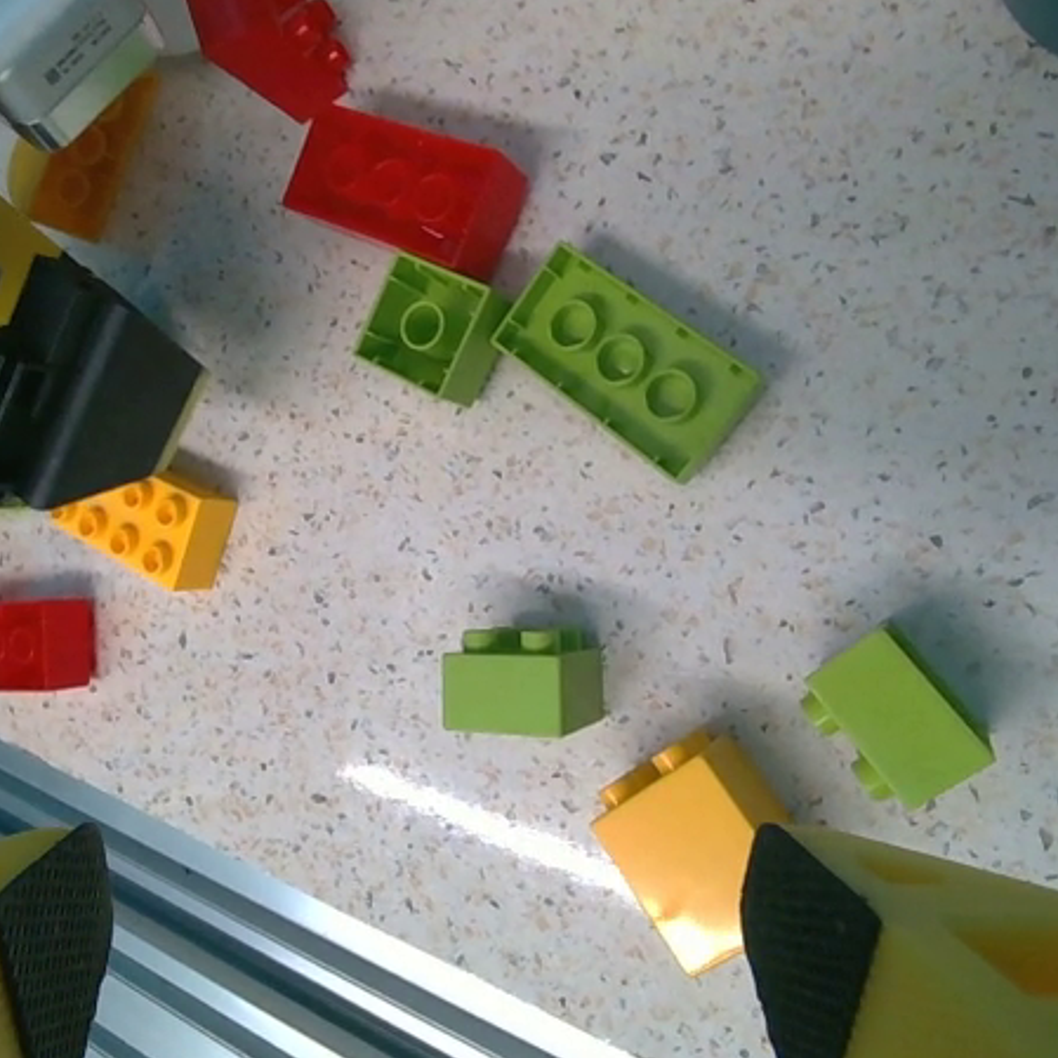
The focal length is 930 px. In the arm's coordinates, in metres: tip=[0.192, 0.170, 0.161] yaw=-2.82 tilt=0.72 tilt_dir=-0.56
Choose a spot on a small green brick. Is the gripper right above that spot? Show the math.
Small green brick: pixel (875, 691)
Going straight down, the gripper lands at: (727, 705)
Offset right in the picture ≈ 0.034 m
Offset up in the picture ≈ 0.008 m
Picture right, in the arm's axes = (cos(yaw), sin(yaw)) = (cos(-2.82), sin(-2.82)) = (-0.949, -0.316)
Picture up, in the arm's axes = (-sin(yaw), cos(yaw)) = (0.316, -0.949)
Move = offset right * picture right + offset up * picture up = 0.034 * (-0.949, -0.316) + 0.008 * (0.316, -0.949) = (-0.030, -0.018) m
New position = tip + move = (0.192, 0.170) + (-0.030, -0.018) = (0.162, 0.152) m
Distance to move = sqrt((-0.030)^2 + (-0.018)^2) = 0.035 m
Lined up (within 0.02 m)? 0.035 >= 0.02, so no
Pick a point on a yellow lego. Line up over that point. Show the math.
Yellow lego: pixel (682, 816)
Going straight down, the gripper lands at: (727, 705)
Offset right in the picture ≈ -0.005 m
Offset up in the picture ≈ -0.021 m
Picture right, in the arm's axes = (cos(yaw), sin(yaw)) = (cos(-2.82), sin(-2.82)) = (-0.949, -0.316)
Picture up, in the arm's axes = (-sin(yaw), cos(yaw)) = (0.316, -0.949)
Move = offset right * picture right + offset up * picture up = -0.005 * (-0.949, -0.316) + (-0.021) * (0.316, -0.949) = (-0.002, 0.022) m
New position = tip + move = (0.192, 0.170) + (-0.002, 0.022) = (0.190, 0.192) m
Distance to move = sqrt((-0.002)^2 + 0.022^2) = 0.022 m
Lined up before the move (within 0.02 m)? 0.022 >= 0.02, so no
